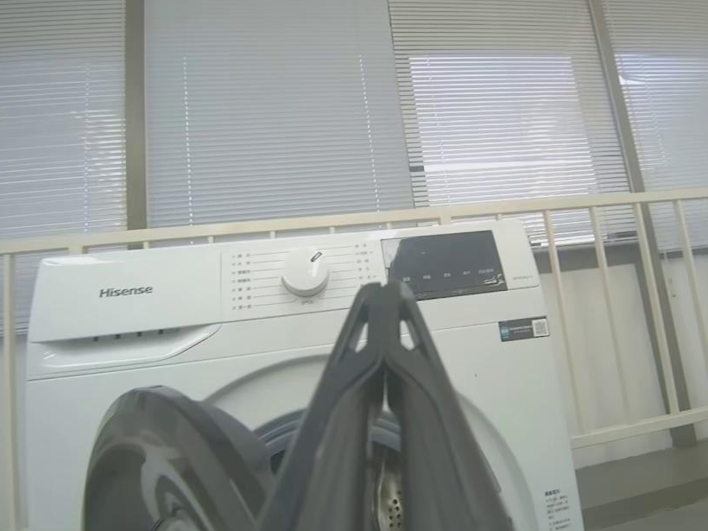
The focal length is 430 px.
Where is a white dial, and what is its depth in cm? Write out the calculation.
Position in the image: (305, 274)
Edges: (301, 296), (309, 248)
Span in the image = √((309 - 301)² + (296 - 248)²) = 49 px
Real span ≈ 5.3 cm
Depth = focal length · real span / span in the image = 430 · 5.3 / 49 = 46.5 cm
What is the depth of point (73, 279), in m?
0.440
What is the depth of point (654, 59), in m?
1.568
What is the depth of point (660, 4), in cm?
161.7
